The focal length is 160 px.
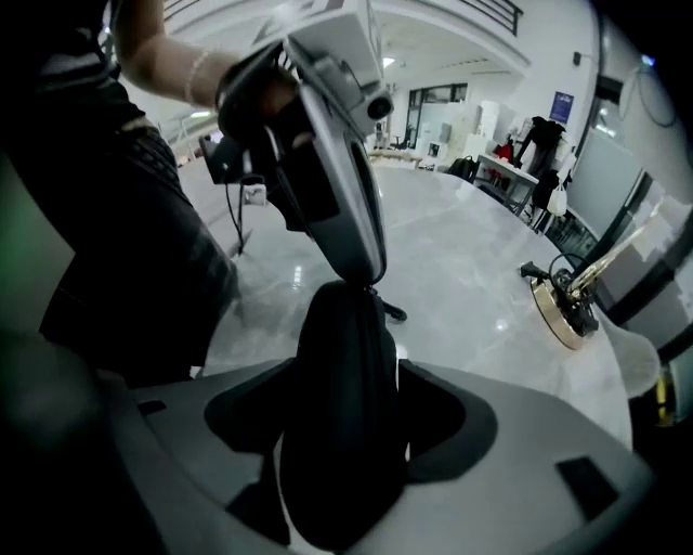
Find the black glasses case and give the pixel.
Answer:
(342, 348)

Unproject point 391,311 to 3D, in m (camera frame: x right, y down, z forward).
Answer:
(0.044, 0.029, 0.157)

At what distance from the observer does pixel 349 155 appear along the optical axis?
6.4cm

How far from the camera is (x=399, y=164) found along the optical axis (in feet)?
3.096

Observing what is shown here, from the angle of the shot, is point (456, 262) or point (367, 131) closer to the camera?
point (367, 131)

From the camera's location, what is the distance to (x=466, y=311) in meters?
0.156

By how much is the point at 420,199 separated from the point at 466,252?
7.10 inches

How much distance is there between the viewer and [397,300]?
0.551 feet

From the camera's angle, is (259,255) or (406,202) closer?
(259,255)

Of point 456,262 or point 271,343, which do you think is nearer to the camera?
point 271,343

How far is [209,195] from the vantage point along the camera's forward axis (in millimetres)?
988

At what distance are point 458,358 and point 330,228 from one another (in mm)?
156

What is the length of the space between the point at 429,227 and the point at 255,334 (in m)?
0.298

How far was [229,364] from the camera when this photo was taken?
4.91 inches

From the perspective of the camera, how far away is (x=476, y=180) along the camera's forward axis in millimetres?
1588

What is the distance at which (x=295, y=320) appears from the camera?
0.156m

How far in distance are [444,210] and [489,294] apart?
214mm

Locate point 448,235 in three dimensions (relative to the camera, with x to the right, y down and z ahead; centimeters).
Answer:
(17.2, -7.8, 24.4)
